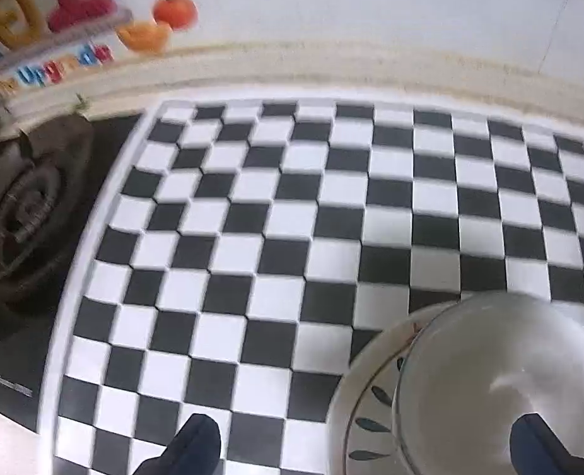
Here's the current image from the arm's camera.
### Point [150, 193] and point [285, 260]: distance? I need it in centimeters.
roughly 16.9 centimeters

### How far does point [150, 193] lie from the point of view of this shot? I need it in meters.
roughly 0.388 meters

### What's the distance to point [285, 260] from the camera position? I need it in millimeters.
roughly 330 millimeters

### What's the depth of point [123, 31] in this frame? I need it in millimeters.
roughly 421 millimeters

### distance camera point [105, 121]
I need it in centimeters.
roughly 46.5 centimeters

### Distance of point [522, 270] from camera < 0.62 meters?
yes

